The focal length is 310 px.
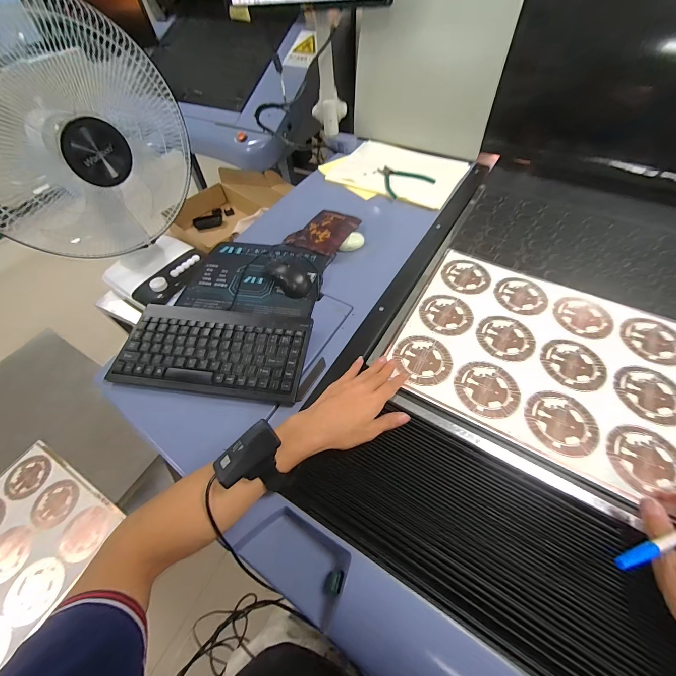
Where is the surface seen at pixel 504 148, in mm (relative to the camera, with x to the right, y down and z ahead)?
(680, -777, 1250)

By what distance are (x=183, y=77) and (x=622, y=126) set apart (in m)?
1.87

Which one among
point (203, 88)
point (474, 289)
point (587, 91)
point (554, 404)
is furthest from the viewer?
point (203, 88)

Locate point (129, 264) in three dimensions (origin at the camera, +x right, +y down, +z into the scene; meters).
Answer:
(-0.658, -0.234, 0.965)

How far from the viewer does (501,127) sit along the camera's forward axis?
3.983ft

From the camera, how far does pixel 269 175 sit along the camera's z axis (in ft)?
4.62

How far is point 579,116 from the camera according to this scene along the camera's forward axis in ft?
3.68

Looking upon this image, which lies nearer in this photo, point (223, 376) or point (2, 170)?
point (223, 376)

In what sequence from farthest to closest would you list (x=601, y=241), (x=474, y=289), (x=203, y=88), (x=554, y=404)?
1. (x=203, y=88)
2. (x=601, y=241)
3. (x=474, y=289)
4. (x=554, y=404)

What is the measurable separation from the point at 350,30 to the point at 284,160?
0.91 metres

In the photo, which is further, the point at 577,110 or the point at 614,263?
the point at 577,110

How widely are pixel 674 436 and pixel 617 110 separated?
1.29 m

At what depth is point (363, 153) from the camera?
2.853 feet

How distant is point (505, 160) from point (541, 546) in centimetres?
140.0

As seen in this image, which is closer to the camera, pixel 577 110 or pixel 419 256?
pixel 419 256

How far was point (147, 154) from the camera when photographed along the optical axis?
0.77 metres

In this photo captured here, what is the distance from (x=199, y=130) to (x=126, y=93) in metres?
0.91

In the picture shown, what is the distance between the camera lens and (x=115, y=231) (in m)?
0.82

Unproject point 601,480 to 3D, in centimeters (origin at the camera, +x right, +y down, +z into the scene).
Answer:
(31.9, 17.3, 37.1)

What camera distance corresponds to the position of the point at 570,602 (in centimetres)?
31.7

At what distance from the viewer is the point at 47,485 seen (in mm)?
655

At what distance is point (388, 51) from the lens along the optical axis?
0.77 m

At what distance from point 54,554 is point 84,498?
97mm
